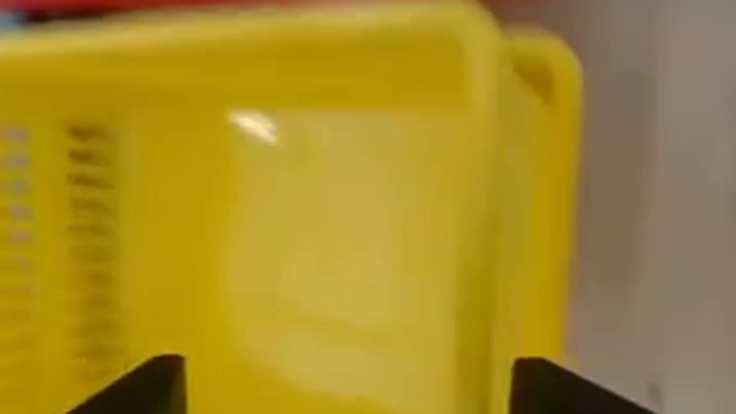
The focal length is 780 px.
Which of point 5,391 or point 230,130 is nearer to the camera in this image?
point 5,391

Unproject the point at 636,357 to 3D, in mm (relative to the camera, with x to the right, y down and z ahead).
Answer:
(69, 39, 207)

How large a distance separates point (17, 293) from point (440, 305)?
0.365 ft

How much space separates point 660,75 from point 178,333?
0.149 m

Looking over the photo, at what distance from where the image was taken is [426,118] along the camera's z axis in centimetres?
19.6

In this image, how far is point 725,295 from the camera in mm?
200

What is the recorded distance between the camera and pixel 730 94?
0.644 ft

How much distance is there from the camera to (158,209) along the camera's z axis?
22.3 cm

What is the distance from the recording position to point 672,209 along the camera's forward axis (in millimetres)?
201

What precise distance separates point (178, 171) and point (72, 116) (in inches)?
1.30

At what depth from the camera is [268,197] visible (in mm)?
216

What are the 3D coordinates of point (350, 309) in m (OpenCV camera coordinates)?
(-0.005, 0.028, 0.210)

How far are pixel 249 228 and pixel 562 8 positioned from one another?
10.0 centimetres

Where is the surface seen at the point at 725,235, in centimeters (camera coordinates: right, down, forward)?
(8.7, 0.7, 19.9)

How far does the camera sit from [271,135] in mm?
213

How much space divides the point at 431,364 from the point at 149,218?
0.092 meters

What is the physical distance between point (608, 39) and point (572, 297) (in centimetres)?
6.6

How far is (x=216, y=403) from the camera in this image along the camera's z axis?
0.226m

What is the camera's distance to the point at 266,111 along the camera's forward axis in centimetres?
21.0
